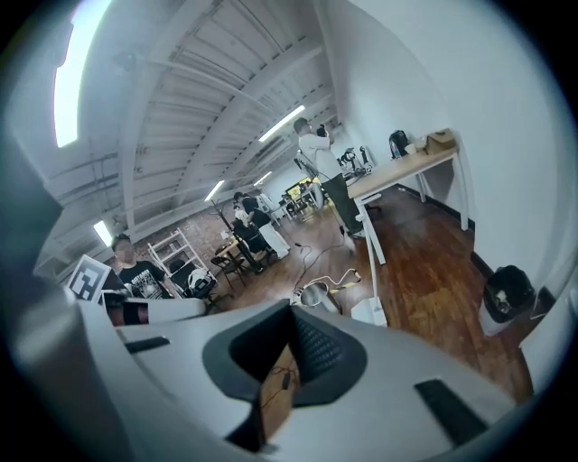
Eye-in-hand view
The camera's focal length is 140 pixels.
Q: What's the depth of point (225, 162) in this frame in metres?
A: 3.9
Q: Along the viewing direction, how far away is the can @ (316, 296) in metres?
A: 1.1
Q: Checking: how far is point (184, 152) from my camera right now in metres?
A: 2.3
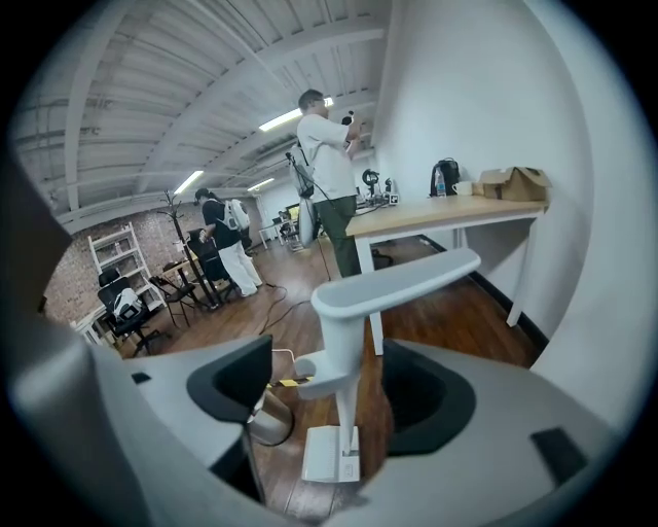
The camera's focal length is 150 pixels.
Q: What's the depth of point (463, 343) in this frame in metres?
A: 0.7
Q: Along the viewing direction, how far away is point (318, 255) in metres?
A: 3.0
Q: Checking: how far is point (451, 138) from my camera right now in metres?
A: 0.9
